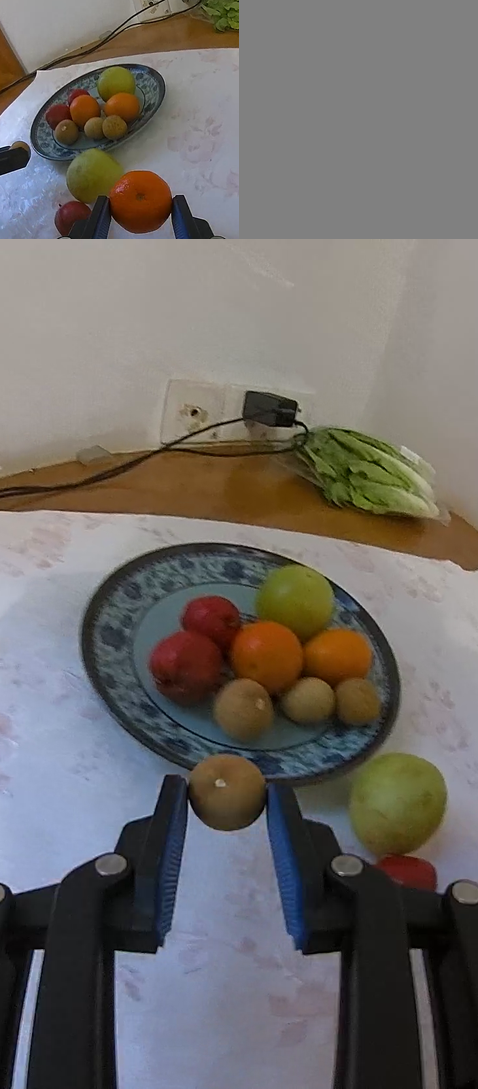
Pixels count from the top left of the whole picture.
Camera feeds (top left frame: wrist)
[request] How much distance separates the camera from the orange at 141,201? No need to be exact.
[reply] Roughly 10 cm
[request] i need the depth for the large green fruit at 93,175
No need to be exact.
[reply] Roughly 15 cm
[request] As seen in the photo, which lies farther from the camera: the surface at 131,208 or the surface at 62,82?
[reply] The surface at 62,82
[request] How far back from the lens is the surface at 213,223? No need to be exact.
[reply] Roughly 13 cm
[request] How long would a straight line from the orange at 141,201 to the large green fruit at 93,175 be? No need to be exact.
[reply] Roughly 6 cm
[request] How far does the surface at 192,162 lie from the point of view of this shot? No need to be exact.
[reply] Roughly 17 cm
